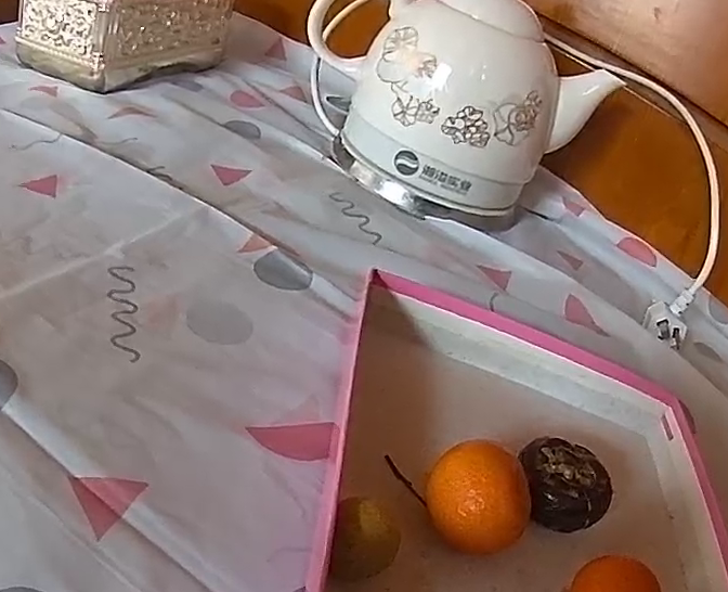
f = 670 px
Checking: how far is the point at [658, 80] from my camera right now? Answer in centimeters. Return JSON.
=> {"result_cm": 51.7}
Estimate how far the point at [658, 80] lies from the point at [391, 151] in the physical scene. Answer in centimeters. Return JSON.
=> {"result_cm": 25.6}
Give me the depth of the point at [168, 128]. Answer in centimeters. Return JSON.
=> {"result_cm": 45.6}
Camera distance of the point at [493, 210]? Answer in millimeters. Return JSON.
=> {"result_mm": 498}
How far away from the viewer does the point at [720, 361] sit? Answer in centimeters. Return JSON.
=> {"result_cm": 49.7}
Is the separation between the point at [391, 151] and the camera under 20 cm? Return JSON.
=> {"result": false}
